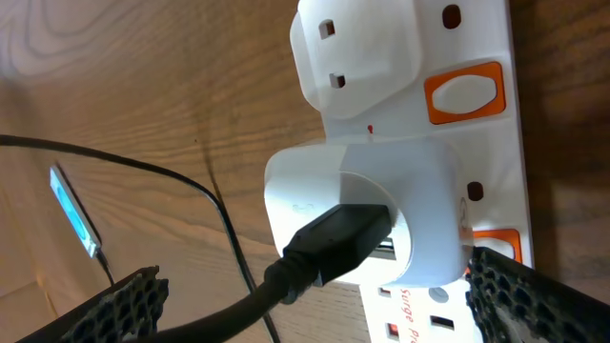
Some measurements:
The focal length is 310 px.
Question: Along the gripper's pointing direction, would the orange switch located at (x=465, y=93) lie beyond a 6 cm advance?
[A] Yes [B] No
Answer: B

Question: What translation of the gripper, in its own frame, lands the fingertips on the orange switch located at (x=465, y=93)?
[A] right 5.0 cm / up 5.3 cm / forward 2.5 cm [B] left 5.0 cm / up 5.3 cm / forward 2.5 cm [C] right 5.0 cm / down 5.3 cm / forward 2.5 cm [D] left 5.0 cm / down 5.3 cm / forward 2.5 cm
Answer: A

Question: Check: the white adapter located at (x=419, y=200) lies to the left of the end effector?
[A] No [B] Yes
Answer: A

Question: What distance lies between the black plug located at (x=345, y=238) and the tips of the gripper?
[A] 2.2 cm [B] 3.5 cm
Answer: B

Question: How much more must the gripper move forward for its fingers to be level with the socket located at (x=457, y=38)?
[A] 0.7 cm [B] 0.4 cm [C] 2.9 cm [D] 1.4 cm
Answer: C

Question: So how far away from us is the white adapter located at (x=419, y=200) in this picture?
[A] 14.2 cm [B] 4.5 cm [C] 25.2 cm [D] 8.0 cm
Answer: D

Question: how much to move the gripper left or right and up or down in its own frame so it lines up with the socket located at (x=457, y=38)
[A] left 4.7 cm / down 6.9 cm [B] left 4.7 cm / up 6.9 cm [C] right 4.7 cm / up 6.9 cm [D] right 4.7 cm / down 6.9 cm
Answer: C

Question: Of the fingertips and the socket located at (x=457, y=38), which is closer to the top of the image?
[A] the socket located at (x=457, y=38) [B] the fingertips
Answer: A

